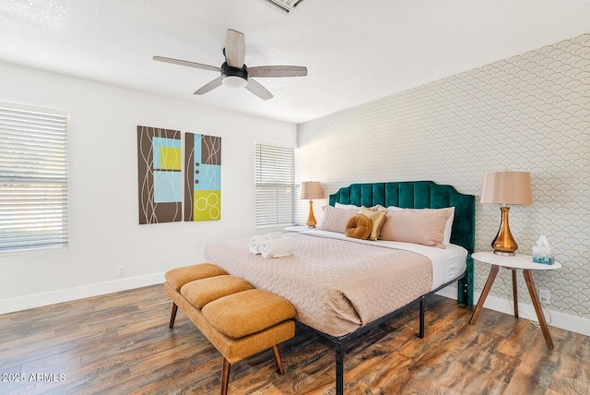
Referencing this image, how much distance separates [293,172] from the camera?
534 centimetres

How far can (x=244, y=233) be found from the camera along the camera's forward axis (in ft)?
14.8

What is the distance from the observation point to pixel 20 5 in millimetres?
1936

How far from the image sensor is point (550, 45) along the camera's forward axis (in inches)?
97.7

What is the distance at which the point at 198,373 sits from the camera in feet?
6.02

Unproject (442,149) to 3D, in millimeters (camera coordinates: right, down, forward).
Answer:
(1797, -580, 3260)

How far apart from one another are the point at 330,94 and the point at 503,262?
2755mm

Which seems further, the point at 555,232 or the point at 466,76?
the point at 466,76

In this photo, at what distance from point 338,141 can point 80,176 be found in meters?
3.61

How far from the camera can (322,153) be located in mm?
4793

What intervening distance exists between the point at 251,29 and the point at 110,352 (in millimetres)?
2830

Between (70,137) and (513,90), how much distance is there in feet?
16.0

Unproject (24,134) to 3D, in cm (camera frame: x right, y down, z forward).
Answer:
(-293, -68, 289)

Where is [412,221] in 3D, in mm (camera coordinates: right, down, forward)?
(1292, 258, 2932)

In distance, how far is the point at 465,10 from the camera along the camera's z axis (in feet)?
6.63

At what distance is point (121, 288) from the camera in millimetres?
3406

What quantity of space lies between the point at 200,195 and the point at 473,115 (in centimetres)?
368

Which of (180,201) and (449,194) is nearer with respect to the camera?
(449,194)

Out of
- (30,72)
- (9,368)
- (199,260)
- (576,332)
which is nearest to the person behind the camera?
(9,368)

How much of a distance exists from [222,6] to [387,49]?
154 cm

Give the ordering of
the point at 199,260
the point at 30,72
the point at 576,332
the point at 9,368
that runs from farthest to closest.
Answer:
the point at 199,260 → the point at 30,72 → the point at 576,332 → the point at 9,368

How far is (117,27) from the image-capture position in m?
2.19

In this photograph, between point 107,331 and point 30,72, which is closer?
point 107,331
